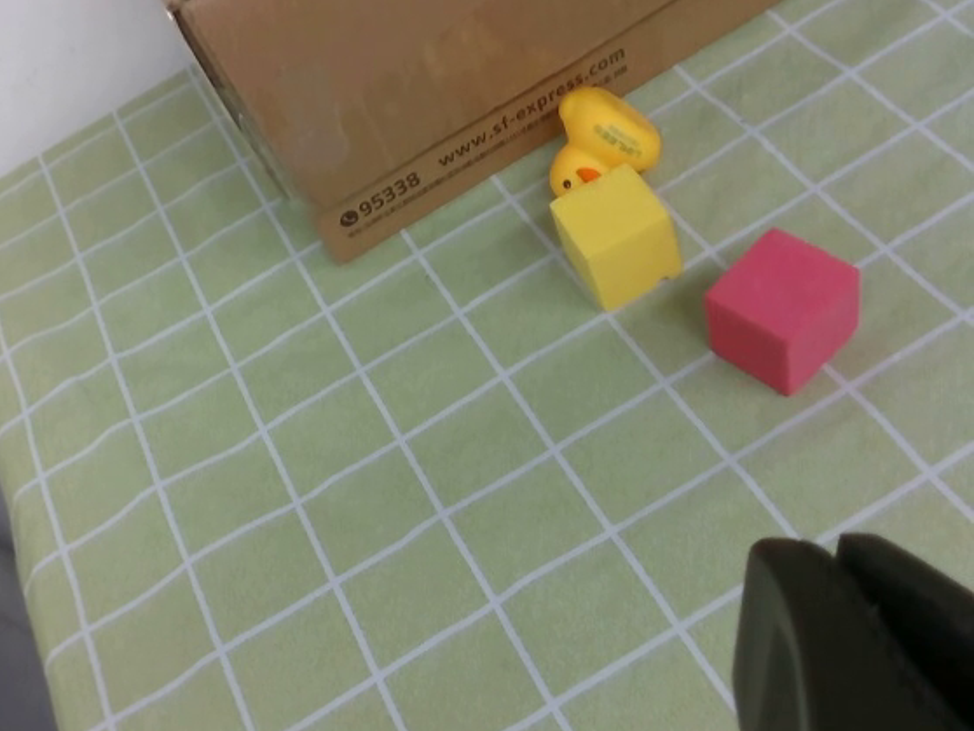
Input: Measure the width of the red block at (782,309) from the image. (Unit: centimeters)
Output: 5.2cm.
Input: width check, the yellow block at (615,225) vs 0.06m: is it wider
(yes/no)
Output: No.
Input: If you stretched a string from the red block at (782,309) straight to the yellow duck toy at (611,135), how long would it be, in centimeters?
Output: 11.2cm.
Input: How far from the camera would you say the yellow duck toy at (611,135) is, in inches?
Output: 17.3in.
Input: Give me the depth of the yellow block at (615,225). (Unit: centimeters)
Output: 41.5cm.
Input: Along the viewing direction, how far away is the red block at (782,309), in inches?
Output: 14.7in.
